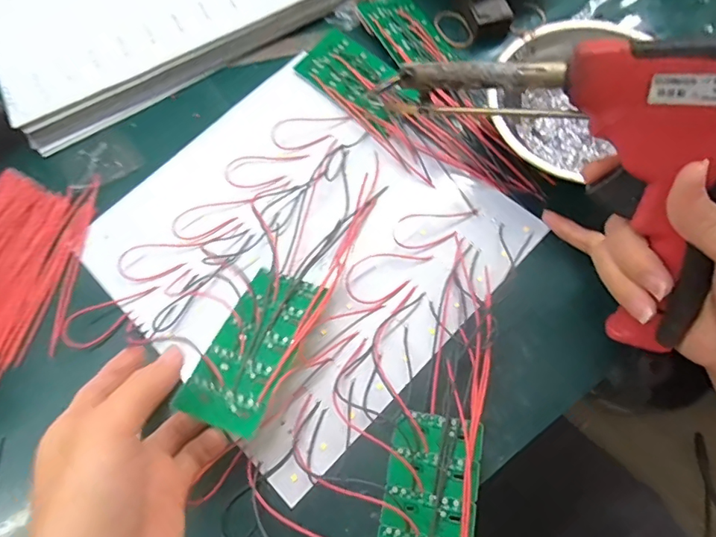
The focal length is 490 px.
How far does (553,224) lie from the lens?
308mm

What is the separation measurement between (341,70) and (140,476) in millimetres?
303

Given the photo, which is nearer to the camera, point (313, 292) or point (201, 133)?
point (313, 292)

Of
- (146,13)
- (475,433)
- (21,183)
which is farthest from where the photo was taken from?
(146,13)

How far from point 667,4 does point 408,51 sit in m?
0.213

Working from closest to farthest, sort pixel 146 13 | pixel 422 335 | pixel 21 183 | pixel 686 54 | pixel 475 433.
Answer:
pixel 686 54, pixel 475 433, pixel 422 335, pixel 21 183, pixel 146 13

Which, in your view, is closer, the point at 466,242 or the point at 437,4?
the point at 466,242

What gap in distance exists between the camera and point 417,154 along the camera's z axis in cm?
33.8

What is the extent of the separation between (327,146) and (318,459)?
21.1 centimetres

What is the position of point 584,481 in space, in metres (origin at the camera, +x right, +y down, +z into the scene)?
(0.195, 0.183, 0.420)

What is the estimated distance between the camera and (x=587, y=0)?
39.0 cm

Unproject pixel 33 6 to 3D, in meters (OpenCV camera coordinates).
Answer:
(-0.269, -0.218, 0.405)

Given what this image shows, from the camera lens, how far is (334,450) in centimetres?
27.6

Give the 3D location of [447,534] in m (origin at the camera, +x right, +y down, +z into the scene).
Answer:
(0.046, 0.136, 0.250)

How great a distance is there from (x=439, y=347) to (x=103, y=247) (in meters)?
0.237

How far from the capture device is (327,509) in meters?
0.268

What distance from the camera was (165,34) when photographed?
384 mm

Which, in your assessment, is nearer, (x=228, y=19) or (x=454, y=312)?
(x=454, y=312)

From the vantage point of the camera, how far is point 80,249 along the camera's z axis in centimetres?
33.9

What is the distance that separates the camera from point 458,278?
0.307 metres

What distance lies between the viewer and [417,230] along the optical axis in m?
0.320

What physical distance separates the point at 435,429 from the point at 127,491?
6.11 inches

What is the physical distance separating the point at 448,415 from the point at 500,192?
15.0cm
